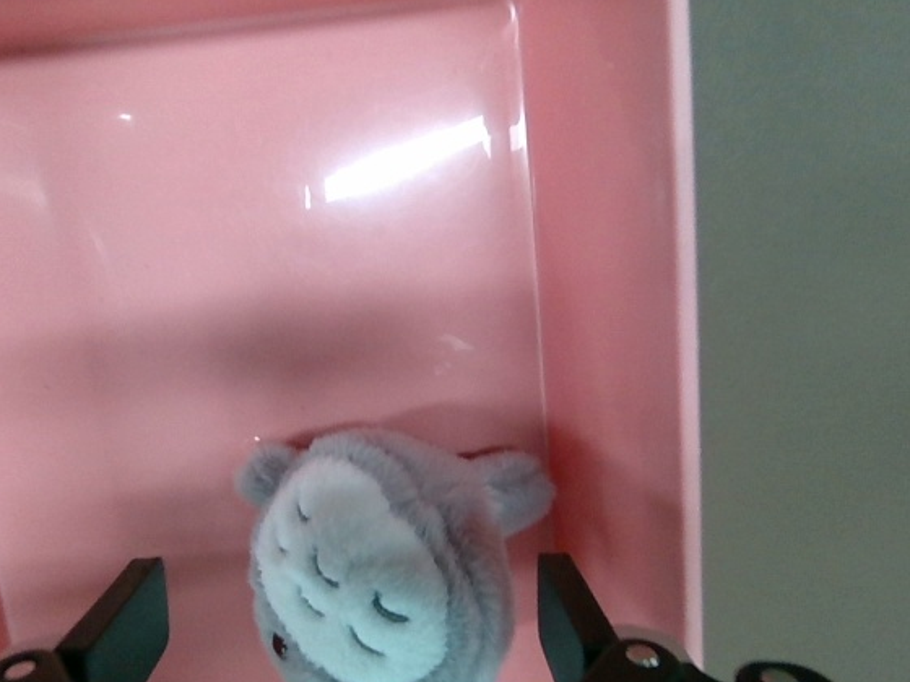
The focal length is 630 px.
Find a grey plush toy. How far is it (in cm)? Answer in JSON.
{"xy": [381, 570], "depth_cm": 16.9}
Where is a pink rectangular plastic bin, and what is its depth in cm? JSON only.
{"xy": [207, 202], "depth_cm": 21.9}
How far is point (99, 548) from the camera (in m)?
0.241
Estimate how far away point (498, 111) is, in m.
0.214
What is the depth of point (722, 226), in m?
0.220
